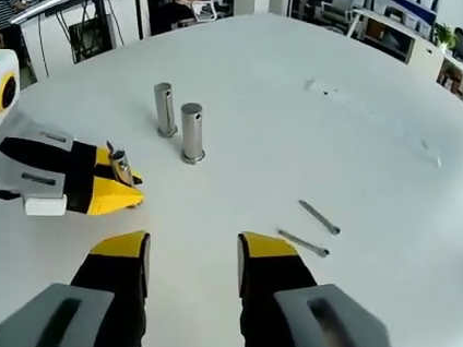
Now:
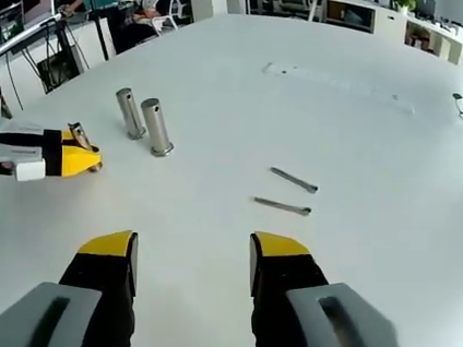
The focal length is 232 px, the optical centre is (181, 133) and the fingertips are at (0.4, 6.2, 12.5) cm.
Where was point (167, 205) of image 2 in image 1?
[191, 220]
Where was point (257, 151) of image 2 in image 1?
[288, 177]
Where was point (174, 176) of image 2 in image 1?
[202, 187]
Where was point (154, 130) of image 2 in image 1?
[190, 136]
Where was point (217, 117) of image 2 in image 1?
[254, 129]
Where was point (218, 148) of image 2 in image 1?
[251, 166]
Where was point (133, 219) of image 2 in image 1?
[154, 225]
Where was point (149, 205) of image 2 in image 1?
[172, 214]
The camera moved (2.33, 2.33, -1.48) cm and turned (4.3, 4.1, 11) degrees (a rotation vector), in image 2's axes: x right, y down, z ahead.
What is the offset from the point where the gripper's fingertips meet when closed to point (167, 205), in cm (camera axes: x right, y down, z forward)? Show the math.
In image 1: (191, 220)
Lens distortion: small
With the camera's turn undone = (191, 220) rotated by (-4.3, -4.1, -11) degrees = (193, 238)
Disparity in y = 238 - 205 = 33 px
Pixels from centre = 238 - 133 = 105 px
Depth = (focal length * move down - pixels from centre * move ahead) / disparity = (232 * 2.33 - 105 * (-1.48)) / 33 = (540.56 - (-155.4)) / 33 = 695.96 / 33 = 21.1 cm
Right of the camera ≈ -1.3 cm
Down from the camera ≈ 6.9 cm
Offset = (right, down, depth) - fingertips = (-1.3, 6.9, 21.1) - (0.4, 6.2, 12.5) = (-1.7, 0.7, 8.6) cm
If I closed now, would that point be between the fingertips? no
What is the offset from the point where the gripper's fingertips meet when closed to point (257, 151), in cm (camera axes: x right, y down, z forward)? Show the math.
In image 1: (288, 177)
Lens distortion: too large to triangulate
Estimated depth ≈ 24.2 cm
Right of the camera ≈ 8.2 cm
Down from the camera ≈ 2.0 cm
Offset = (right, down, depth) - fingertips = (8.2, 2.0, 24.2) - (0.4, 6.2, 12.5) = (7.8, -4.2, 11.7) cm
If I closed now, would that point be between the fingertips? no
